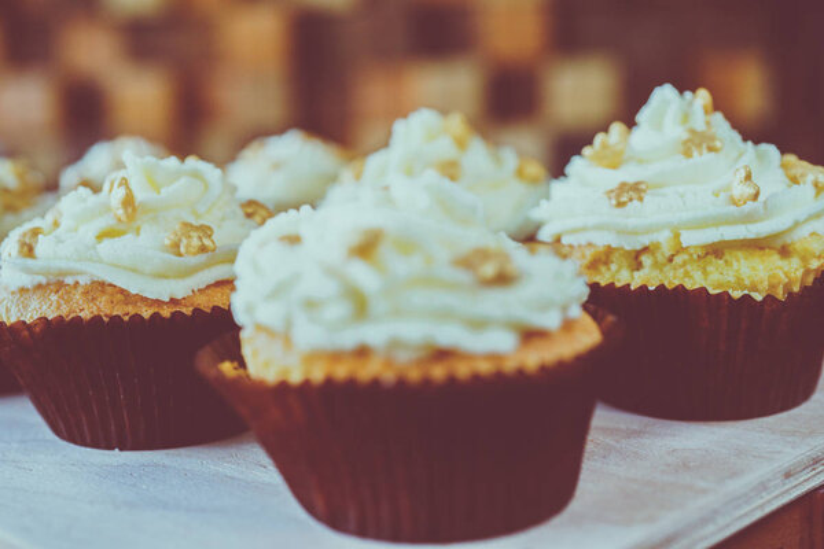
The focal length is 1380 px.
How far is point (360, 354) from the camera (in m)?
0.237
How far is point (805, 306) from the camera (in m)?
0.308
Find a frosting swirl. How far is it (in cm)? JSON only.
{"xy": [400, 276], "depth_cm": 23.4}
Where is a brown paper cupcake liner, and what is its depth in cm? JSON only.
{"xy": [423, 445], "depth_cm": 24.0}
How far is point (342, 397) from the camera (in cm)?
23.7
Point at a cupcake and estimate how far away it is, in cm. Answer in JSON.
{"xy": [412, 365], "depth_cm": 23.5}
